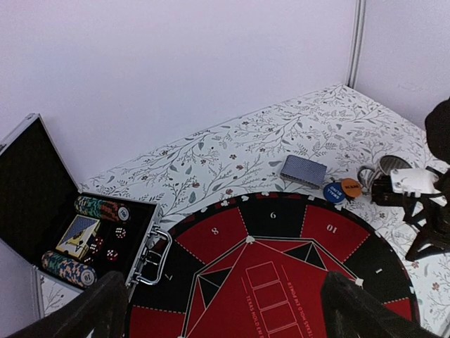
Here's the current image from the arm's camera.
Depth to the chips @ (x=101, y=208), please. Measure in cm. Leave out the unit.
42.2

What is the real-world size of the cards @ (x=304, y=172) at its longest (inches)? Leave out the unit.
3.6

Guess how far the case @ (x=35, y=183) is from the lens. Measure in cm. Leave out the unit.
34.6

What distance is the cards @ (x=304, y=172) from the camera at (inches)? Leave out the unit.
18.6

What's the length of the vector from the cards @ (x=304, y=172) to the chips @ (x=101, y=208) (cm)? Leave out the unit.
41.2

